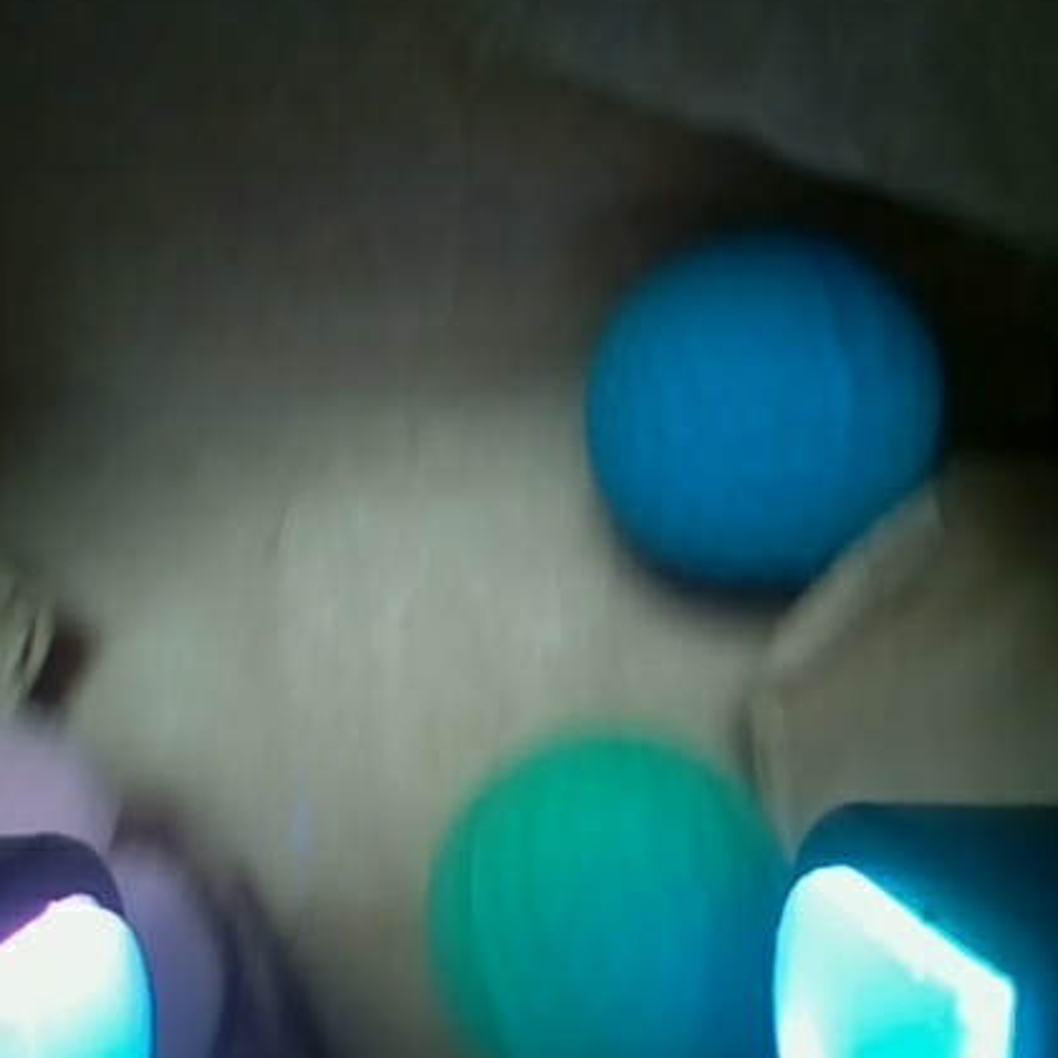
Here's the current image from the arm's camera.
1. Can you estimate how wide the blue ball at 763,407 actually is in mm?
42 mm
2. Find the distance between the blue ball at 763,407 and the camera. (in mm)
91 mm
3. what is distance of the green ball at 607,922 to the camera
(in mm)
76 mm
